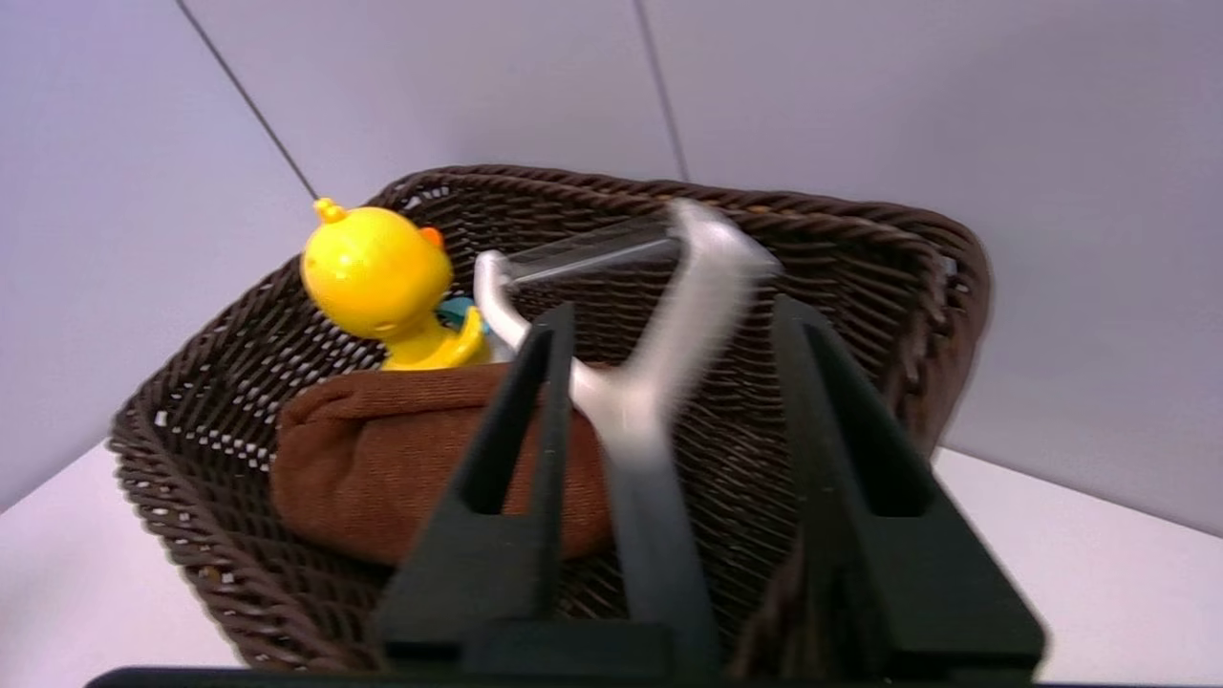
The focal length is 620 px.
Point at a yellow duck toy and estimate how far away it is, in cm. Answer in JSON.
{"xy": [382, 281], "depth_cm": 25.7}
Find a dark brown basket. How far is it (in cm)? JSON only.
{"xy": [860, 288], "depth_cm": 19.1}
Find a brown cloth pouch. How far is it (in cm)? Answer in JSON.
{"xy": [382, 468], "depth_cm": 20.7}
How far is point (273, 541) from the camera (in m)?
0.195
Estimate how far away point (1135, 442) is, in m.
0.191
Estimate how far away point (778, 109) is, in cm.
19.3
